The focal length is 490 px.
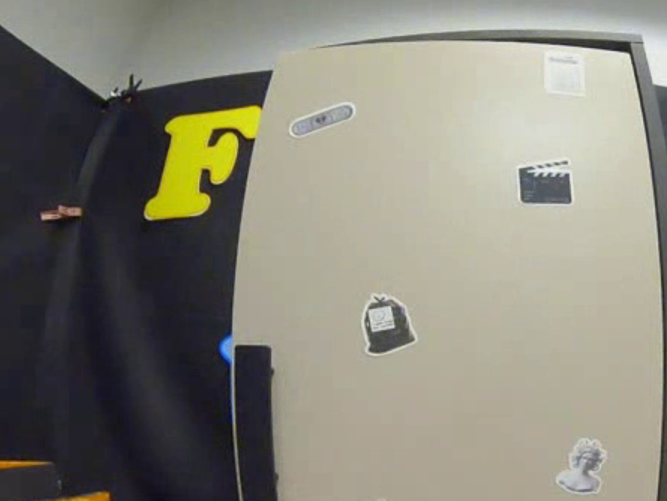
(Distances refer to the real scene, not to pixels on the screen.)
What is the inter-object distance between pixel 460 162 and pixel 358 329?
0.17 m

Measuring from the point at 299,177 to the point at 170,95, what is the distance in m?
1.00

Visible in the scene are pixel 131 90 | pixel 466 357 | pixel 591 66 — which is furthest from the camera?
pixel 131 90

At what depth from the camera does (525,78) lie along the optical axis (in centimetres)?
38.5

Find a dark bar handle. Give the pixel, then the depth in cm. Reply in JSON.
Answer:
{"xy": [255, 425], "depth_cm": 34.7}

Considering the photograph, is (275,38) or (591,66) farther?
(275,38)

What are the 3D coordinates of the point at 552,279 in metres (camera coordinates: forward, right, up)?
(0.328, 0.161, -0.022)

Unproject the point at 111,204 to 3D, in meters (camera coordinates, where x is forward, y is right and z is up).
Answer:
(1.103, -0.555, 0.145)

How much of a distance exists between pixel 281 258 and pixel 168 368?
0.66 meters

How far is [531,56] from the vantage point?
15.39 inches

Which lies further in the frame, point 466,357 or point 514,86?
point 514,86

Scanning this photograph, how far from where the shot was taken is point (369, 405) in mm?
334

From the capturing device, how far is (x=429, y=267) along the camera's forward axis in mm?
353

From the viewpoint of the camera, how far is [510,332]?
32.4 cm

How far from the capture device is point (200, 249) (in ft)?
3.25

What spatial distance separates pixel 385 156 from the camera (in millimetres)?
390

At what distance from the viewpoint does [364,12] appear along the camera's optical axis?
4.137ft

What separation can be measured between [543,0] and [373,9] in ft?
1.60
